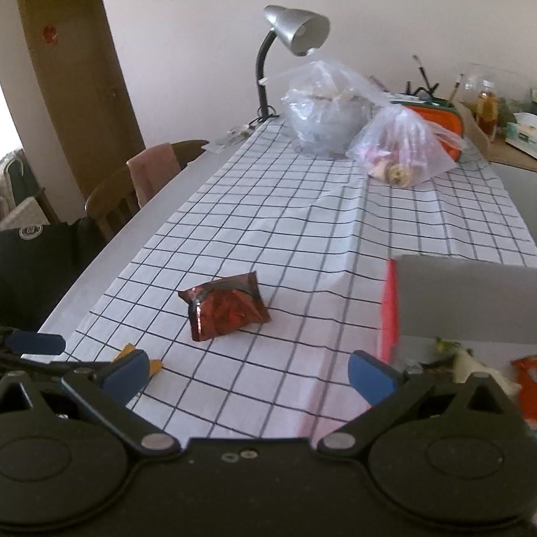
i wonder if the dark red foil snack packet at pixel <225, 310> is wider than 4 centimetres Yes.
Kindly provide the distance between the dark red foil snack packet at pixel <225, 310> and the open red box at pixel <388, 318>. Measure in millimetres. Approximately 174 millimetres.
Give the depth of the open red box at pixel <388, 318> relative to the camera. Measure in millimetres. Approximately 225 millimetres.
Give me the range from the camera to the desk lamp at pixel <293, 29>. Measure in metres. Approximately 0.535 metres.
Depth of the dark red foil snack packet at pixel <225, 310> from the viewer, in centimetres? Approximately 33.3 centimetres.
